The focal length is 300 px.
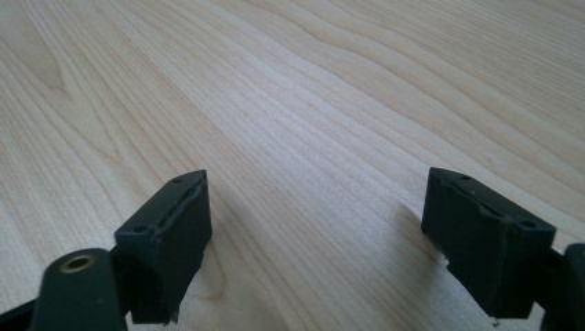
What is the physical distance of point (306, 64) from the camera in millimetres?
142

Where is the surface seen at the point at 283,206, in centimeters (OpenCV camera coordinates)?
(-0.3, 1.5, 10.8)

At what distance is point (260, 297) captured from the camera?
0.093 meters

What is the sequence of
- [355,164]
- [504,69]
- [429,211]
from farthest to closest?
[504,69] > [355,164] > [429,211]

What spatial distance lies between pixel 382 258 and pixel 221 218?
2.22 inches

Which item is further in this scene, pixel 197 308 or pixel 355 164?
pixel 355 164

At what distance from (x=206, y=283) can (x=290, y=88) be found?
8.6 centimetres

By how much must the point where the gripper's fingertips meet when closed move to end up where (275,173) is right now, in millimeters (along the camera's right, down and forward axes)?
(-15, -4, 2)

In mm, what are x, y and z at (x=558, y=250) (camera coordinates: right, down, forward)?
(89, 29, 100)

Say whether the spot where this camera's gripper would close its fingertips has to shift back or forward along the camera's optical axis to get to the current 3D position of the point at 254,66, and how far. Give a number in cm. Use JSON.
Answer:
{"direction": "forward", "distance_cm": 2.8}

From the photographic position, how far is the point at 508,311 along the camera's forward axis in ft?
0.208

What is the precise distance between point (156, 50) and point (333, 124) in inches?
3.74

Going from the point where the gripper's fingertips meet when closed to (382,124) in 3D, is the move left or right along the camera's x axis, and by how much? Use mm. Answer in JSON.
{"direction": "right", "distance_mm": 29}

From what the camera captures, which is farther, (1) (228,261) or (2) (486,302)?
(1) (228,261)

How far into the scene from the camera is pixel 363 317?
9.0 centimetres

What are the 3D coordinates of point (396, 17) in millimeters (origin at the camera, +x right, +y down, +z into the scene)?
(56, -79, 158)

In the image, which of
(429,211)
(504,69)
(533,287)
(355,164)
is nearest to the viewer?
(533,287)

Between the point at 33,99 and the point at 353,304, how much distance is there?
0.511 ft

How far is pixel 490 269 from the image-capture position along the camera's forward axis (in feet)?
0.209

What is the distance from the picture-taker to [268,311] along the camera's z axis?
9.1cm

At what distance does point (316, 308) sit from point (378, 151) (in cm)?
6.2

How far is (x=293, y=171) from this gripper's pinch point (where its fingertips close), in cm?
1.0

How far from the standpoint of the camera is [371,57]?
14.4 centimetres

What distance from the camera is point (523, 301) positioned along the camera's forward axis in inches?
2.45

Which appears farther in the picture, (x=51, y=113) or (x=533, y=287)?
(x=51, y=113)

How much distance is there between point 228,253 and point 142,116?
0.232 feet

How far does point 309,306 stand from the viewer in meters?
0.092
